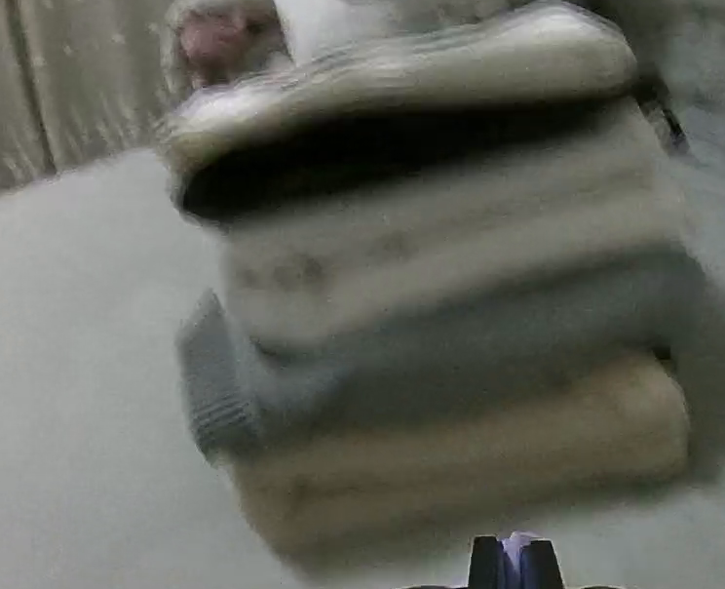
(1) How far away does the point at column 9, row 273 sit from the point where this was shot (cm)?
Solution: 82.9
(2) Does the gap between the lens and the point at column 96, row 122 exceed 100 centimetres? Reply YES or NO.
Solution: YES
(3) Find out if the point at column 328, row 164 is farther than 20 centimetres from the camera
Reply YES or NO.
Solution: YES
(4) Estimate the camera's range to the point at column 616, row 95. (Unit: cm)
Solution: 25.4
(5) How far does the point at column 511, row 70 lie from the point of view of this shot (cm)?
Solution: 24.9
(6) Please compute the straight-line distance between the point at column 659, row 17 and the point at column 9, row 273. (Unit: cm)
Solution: 79.3
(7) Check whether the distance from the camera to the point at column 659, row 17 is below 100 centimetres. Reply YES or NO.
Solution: YES
